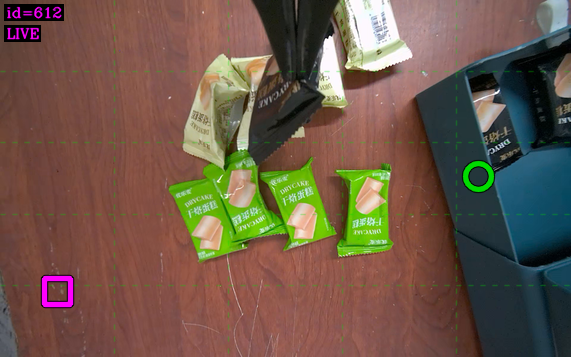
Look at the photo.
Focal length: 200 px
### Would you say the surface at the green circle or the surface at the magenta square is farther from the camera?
The surface at the magenta square

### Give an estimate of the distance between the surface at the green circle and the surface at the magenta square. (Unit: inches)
16.0 inches

